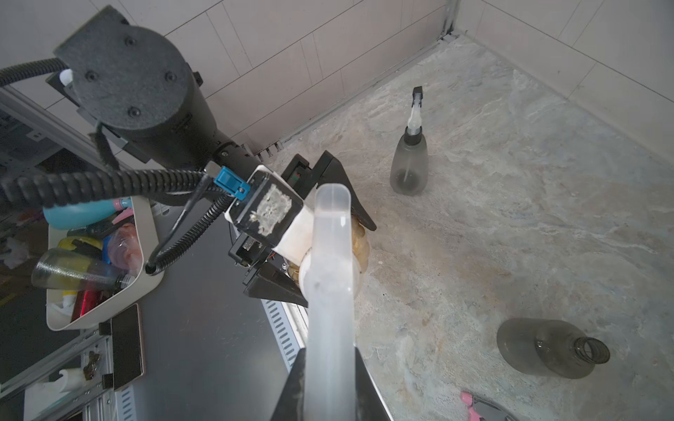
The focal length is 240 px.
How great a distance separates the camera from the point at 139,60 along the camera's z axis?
13.9cm

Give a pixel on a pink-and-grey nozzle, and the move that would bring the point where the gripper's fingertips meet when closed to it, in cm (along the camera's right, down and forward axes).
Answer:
(470,402), offset (24.3, 23.0, 30.1)

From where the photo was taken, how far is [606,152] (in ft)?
1.66

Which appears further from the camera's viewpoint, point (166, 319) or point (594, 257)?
point (166, 319)

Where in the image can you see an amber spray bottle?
[361,245]

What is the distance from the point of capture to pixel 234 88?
1.975ft

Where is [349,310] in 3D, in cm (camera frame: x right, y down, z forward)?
(0.7, 2.5, 7.4)

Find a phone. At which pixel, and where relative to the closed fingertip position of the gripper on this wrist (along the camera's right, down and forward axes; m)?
(126, 346), offset (-0.470, 0.218, 0.457)

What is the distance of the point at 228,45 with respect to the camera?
20.84 inches

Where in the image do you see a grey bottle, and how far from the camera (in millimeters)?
[408, 164], 485 millimeters

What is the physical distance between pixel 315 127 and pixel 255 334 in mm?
537

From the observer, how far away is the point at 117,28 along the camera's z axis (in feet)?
0.46

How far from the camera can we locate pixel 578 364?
28.8cm

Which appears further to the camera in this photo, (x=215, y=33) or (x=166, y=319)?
(x=166, y=319)

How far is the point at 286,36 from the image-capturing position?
0.57m

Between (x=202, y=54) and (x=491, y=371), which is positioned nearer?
(x=491, y=371)

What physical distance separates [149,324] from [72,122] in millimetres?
444

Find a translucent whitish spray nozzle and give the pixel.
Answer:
(330, 255)

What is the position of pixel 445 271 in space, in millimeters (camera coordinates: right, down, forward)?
(245, 92, 484)

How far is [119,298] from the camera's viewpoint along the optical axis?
1.807ft

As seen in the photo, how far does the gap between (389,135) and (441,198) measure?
0.21 metres

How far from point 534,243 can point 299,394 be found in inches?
22.94
